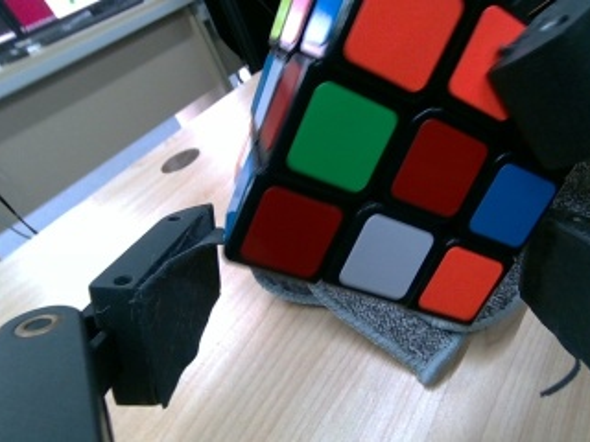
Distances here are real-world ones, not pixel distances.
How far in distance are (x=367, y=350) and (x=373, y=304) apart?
2.4 centimetres

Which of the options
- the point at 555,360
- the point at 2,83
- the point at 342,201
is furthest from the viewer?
the point at 2,83

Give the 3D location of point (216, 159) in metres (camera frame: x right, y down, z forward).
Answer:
(-0.085, -0.068, 0.452)

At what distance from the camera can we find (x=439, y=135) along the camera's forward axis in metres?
0.088

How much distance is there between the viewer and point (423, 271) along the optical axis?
0.101 metres

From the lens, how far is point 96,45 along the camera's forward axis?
1.486m

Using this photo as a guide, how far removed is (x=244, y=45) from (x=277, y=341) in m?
1.435

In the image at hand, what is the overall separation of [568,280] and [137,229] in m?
0.374

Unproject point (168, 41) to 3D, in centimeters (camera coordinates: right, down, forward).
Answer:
(-51.2, -73.6, 168.0)

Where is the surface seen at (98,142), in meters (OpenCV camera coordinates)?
(-0.735, -0.296, 1.572)

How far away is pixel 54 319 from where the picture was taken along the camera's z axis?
2.65 inches

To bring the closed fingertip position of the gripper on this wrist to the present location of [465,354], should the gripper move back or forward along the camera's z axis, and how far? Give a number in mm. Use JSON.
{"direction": "forward", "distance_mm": 70}

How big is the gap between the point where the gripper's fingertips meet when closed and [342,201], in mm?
23

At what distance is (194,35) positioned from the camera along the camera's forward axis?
68.99 inches

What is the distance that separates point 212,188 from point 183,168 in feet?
0.266

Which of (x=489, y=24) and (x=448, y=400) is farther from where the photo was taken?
(x=448, y=400)

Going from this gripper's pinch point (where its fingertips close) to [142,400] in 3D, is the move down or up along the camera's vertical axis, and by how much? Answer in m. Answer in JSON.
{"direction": "down", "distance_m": 0.025}

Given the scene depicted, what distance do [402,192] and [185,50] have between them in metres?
1.854

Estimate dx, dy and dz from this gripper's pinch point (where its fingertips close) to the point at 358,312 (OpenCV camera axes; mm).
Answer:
(14, 40, 94)

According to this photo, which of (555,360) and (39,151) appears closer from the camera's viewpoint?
(555,360)

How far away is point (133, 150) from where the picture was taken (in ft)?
5.542

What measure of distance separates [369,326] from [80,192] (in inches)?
63.24

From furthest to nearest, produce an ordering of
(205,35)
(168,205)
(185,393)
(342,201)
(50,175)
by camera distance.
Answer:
1. (205,35)
2. (50,175)
3. (168,205)
4. (185,393)
5. (342,201)

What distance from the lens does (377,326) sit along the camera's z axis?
197mm

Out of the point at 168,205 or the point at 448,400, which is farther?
the point at 168,205

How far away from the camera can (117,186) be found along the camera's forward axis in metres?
0.489

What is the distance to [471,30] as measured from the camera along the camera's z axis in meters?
0.080
